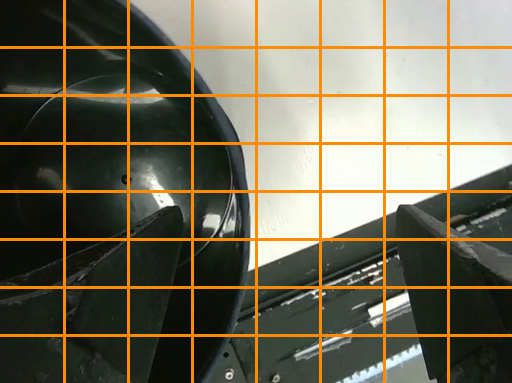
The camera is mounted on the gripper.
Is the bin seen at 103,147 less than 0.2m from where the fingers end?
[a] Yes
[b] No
b
